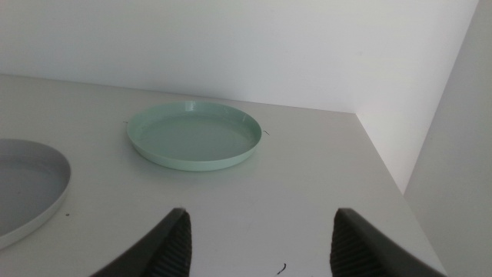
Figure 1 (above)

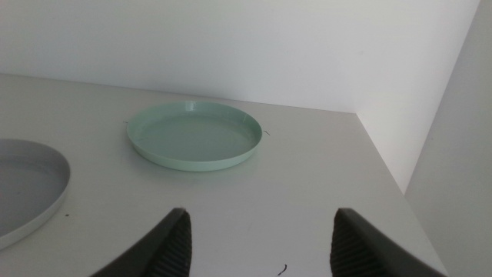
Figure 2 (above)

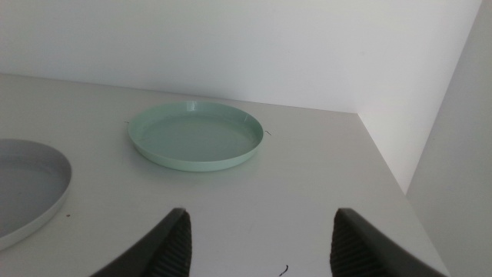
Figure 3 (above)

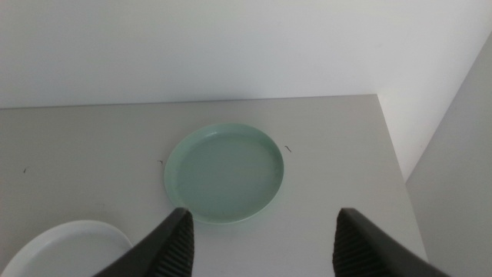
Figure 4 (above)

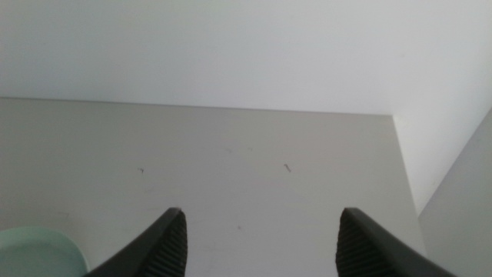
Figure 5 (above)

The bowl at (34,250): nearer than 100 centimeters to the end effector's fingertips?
yes
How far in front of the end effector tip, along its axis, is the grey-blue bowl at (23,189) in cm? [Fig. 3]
about 21.9 centimeters
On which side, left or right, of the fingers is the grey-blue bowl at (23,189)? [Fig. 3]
left
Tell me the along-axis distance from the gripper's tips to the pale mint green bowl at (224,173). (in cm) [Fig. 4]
about 39.4 centimeters
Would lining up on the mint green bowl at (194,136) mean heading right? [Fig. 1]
no
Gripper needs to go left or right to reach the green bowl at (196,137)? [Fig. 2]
left
